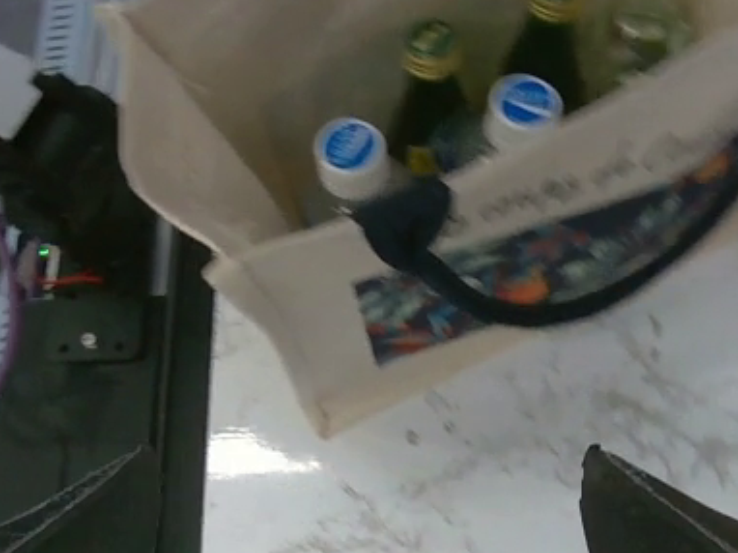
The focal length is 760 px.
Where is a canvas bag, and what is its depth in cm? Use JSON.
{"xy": [275, 39], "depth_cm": 36.8}
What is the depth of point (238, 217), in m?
0.342
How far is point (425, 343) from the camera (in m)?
0.492
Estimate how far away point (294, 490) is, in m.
0.500
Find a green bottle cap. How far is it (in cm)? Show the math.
Location: (433, 51)
Edges: (432, 20), (432, 80)
Apparent size = 80 - 20 = 60 px
True size ~ 2.9 cm
Distance = focal length * true size / apparent size = 760 * 2.9 / 60 = 36.7 cm
